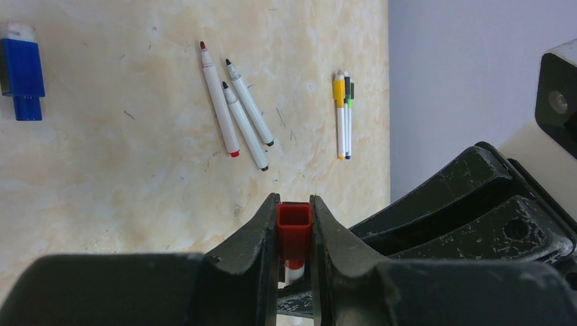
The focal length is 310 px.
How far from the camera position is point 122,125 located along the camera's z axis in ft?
0.576

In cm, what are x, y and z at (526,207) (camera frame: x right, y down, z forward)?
(9.0, 1.7, 11.2)

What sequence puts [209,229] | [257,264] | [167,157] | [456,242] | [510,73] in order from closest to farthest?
[257,264]
[456,242]
[167,157]
[209,229]
[510,73]

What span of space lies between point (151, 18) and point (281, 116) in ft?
0.485

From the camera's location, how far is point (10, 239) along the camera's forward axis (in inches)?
5.48

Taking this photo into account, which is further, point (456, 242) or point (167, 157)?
point (167, 157)

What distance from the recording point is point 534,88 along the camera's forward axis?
517 mm

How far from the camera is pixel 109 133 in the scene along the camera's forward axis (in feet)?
0.558

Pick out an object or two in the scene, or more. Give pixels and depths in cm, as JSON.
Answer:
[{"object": "red cap", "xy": [294, 228], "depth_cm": 11.2}]

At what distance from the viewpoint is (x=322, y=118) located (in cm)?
37.4

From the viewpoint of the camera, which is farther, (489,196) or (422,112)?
(422,112)

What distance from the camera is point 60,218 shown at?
0.154 m

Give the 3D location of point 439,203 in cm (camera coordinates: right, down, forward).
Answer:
(6.9, 1.9, 13.7)

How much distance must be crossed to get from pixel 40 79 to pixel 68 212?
66 mm

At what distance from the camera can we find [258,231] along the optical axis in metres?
0.095

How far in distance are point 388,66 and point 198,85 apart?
1.523 feet

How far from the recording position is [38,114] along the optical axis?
0.136 meters

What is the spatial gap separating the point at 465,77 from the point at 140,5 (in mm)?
583
